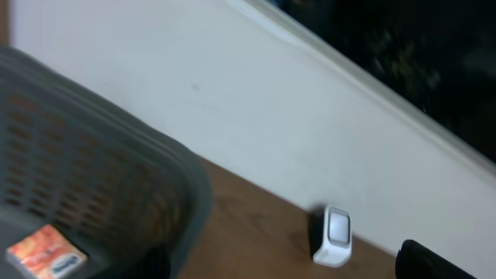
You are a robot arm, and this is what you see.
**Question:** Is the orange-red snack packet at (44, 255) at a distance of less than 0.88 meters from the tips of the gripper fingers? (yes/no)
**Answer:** Yes

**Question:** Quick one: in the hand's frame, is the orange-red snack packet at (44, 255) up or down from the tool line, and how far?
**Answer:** Down by 0.208 meters

